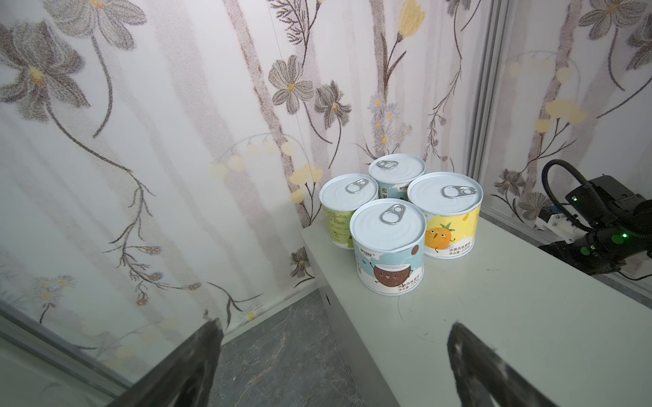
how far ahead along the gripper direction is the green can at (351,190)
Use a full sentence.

Moving straight along its axis, the tool tip reaches the level of the green can at (351,190) after 20.4 cm.

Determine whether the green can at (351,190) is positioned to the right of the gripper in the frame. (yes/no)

yes

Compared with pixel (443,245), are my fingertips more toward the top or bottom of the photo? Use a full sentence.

The fingertips are closer to the bottom edge than pixel (443,245).

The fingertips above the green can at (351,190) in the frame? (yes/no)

No.

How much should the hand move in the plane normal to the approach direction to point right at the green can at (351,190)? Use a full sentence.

It's 2.7 cm to the right and 3.1 cm down in the gripper's frame.

